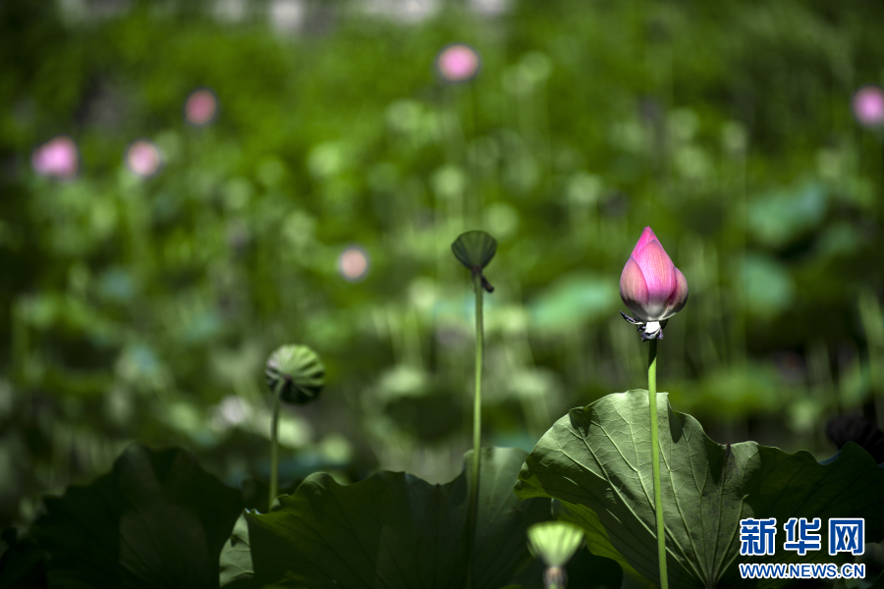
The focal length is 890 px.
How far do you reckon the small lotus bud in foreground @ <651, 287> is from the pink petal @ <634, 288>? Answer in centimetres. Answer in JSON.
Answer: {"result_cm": 1.6}
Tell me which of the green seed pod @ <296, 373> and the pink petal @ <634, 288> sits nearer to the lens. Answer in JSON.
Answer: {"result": "pink petal"}
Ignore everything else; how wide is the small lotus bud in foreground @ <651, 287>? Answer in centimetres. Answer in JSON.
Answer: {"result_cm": 6.3}
